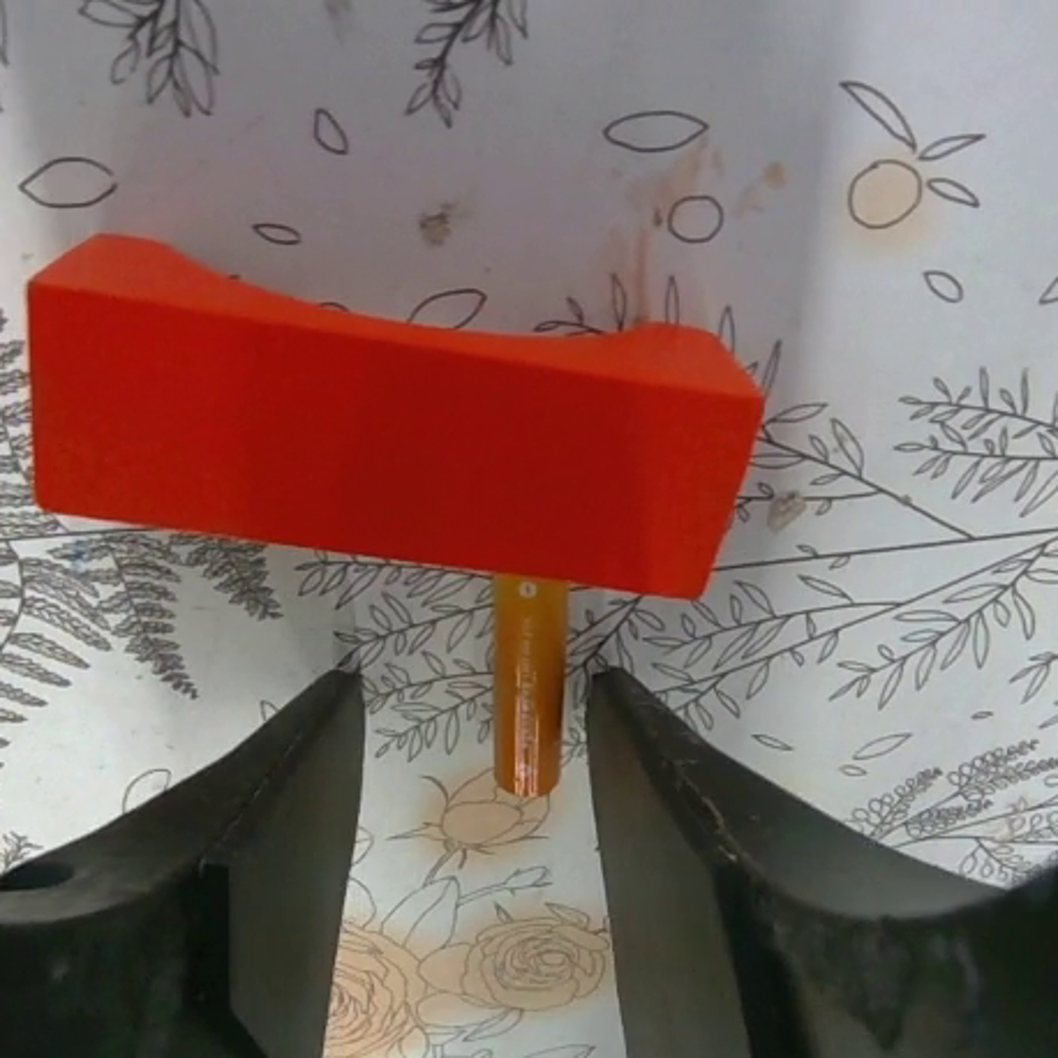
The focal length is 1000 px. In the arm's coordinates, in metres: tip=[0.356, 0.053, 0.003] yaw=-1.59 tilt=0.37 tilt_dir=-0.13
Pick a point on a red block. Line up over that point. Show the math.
Red block: at (269, 416)
Going straight down, the gripper lands at: (472, 682)
Offset right in the image ≈ -0.021 m
Offset up in the image ≈ 0.052 m
Image right, in the arm's axes = (cos(yaw), sin(yaw)) = (cos(-1.59), sin(-1.59)) = (-0.019, -1.000)
Image up, in the arm's axes = (-sin(yaw), cos(yaw)) = (1.000, -0.019)
Move = offset right * image right + offset up * image up = -0.021 * (-0.019, -1.000) + 0.052 * (1.000, -0.019) = (0.052, 0.020) m
New position = tip + move = (0.356, 0.053) + (0.052, 0.020) = (0.408, 0.073) m
Distance to move = sqrt(0.052^2 + 0.020^2) = 0.056 m
Lined up before moving (within 0.02 m)? 0.056 >= 0.02, so no
